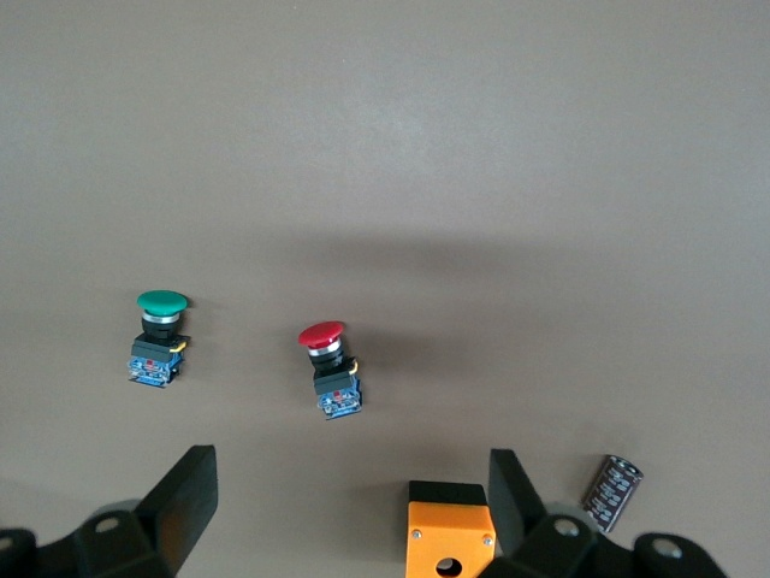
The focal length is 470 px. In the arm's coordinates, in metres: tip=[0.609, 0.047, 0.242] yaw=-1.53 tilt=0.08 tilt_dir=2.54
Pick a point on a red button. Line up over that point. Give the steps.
Red button: at (329, 360)
Spot straight below the gripper: (386, 308)
Error right in the picture: about -0.047 m
Error up in the picture: about -0.038 m
Picture right, in the arm's axes = (cos(yaw), sin(yaw)) = (cos(-1.53), sin(-1.53)) = (0.041, -0.999)
Picture up, in the arm's axes = (-sin(yaw), cos(yaw)) = (0.999, 0.041)
Move = error right * picture right + error up * picture up = -0.047 * (0.041, -0.999) + (-0.038) * (0.999, 0.041) = (-0.040, 0.045) m
Target = tip + move = (0.609, 0.047) + (-0.040, 0.045) = (0.569, 0.092) m
Distance to move = sqrt((-0.040)^2 + 0.045^2) = 0.060 m
Already lined up (within 0.02 m)? 0.060 >= 0.02, so no
